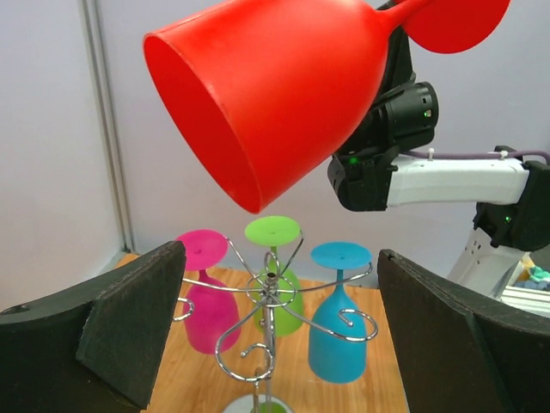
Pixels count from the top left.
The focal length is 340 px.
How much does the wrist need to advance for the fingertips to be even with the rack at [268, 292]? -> 8.8 centimetres
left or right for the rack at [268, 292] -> left
